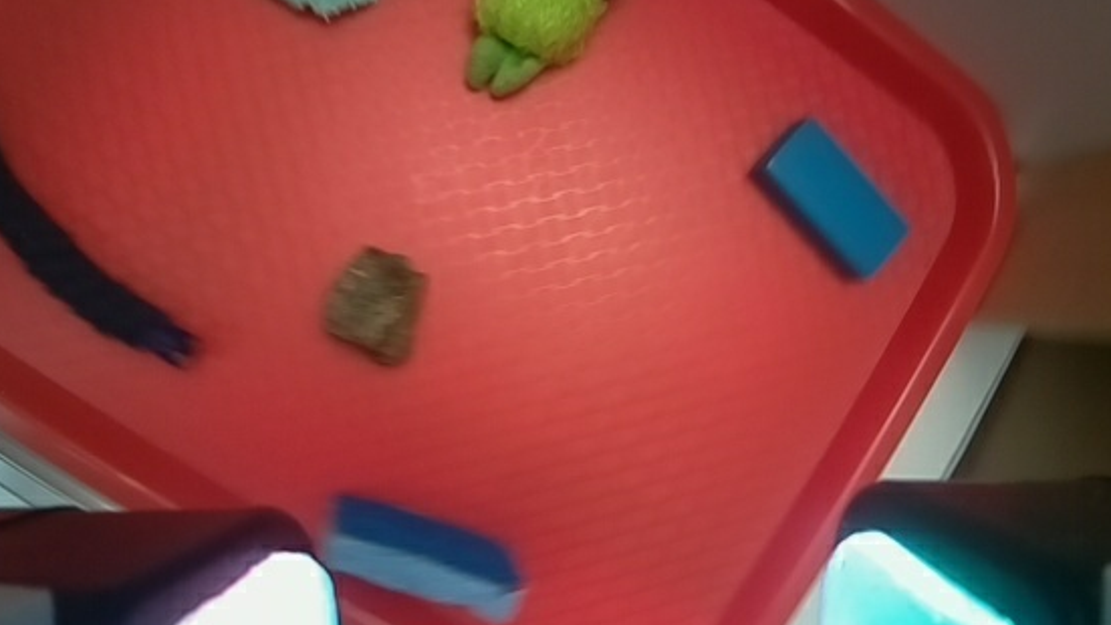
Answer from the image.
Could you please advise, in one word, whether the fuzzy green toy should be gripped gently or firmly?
Gently

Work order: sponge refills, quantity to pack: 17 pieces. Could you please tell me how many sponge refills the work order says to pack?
The work order says to pack 17 pieces.

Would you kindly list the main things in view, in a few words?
Blue blocks, green plush toy, brown piece, dark strip, tray

How long is it, the blue block near column 831, row 198? (Unit: cm) Use a full sentence.
The longest side of the blue block near column 831, row 198 is approximately 6.7cm.

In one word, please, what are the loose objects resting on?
Tray

Please work out how wide the blue block near column 831, row 198 is. (Unit: cm) Use a full sentence.
To grasp the blue block near column 831, row 198, the gripper must open about 3.4cm.

